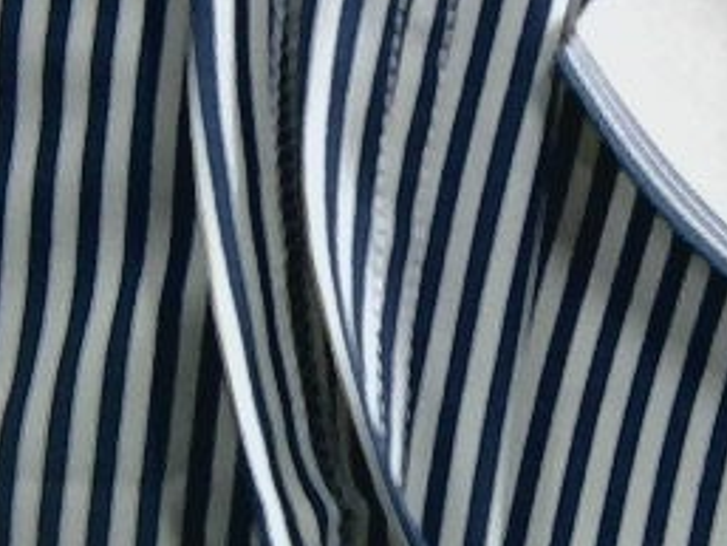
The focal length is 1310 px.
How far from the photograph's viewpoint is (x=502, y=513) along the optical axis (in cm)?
17.2

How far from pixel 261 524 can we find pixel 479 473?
0.029 meters

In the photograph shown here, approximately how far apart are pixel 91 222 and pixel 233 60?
0.028 metres

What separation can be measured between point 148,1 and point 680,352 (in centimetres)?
8.5

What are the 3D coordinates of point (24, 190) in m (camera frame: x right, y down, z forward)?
(-0.044, -0.011, 0.173)

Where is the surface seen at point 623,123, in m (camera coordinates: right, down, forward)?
(0.034, -0.019, 0.170)

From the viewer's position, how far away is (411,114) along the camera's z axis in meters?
0.174

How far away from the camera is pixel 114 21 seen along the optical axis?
17.6 centimetres

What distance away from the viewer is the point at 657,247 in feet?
0.578

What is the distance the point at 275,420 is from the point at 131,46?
2.08 inches

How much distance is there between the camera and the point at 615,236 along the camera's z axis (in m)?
0.176

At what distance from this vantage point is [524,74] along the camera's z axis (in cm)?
17.3

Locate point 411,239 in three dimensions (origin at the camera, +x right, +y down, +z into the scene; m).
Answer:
(0.006, -0.004, 0.172)

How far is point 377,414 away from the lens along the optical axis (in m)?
0.167

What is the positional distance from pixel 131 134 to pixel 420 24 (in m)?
0.041

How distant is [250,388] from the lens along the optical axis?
0.168 meters

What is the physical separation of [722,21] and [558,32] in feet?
0.074

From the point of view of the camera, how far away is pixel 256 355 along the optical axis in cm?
16.8
